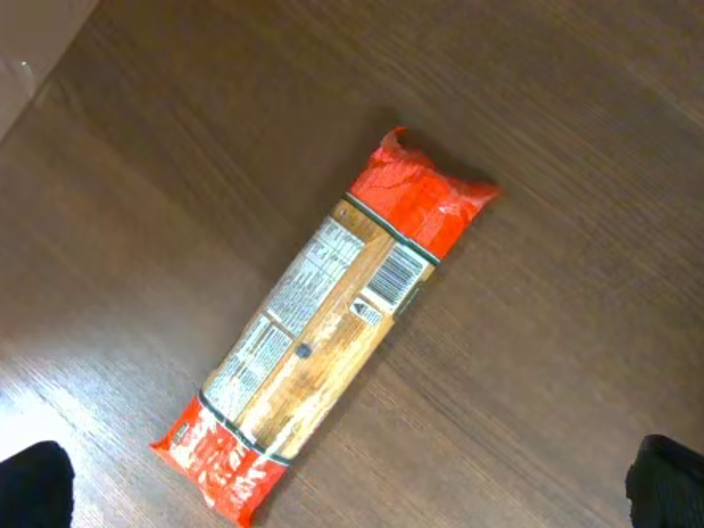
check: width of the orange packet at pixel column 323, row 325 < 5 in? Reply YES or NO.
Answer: YES
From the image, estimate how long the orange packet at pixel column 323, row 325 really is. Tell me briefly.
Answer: Estimated 11.2 in.
